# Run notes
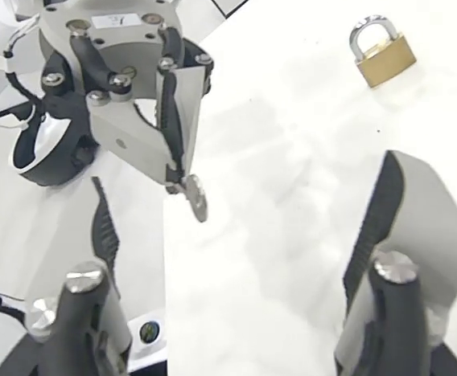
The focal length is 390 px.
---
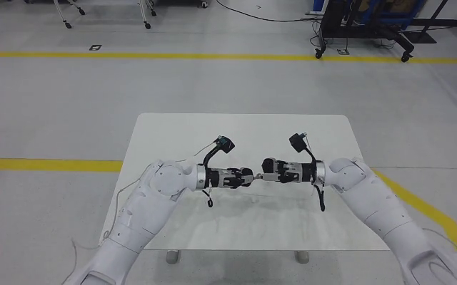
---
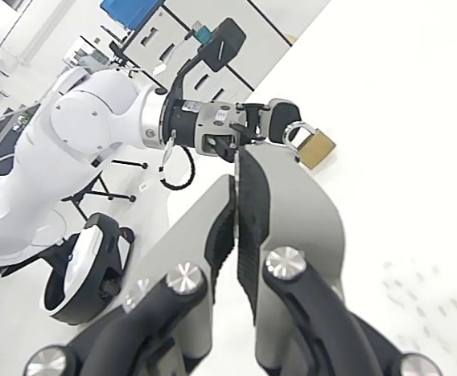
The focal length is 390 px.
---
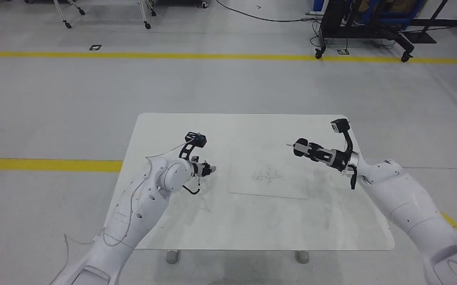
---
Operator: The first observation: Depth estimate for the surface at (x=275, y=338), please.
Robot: 28.7 cm.
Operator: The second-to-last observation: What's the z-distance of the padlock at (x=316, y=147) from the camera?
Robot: 47.0 cm.
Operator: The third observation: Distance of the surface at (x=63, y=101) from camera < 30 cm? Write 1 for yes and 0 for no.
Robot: 0
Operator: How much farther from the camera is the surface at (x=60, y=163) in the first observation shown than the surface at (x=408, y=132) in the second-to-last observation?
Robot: 169.7 cm.
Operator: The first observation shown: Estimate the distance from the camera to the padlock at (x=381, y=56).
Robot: 32.8 cm.
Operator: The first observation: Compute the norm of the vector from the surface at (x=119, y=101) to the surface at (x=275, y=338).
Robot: 20.4 cm.
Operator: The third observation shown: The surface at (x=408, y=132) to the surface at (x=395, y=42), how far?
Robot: 17.3 cm.
